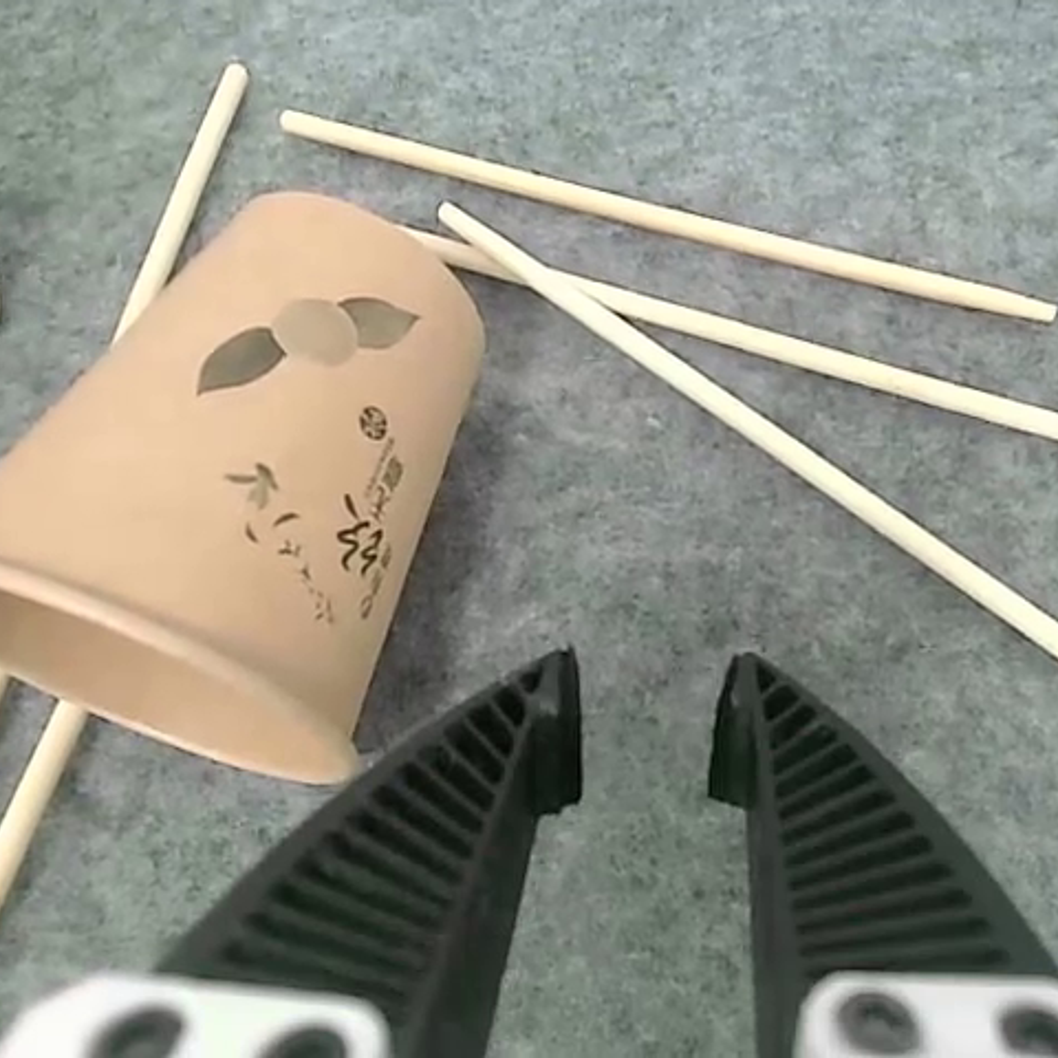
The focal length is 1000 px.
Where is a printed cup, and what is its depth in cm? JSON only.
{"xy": [243, 505], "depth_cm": 14.5}
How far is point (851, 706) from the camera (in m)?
0.189
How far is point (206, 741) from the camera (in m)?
0.178
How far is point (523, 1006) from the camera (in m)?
0.169
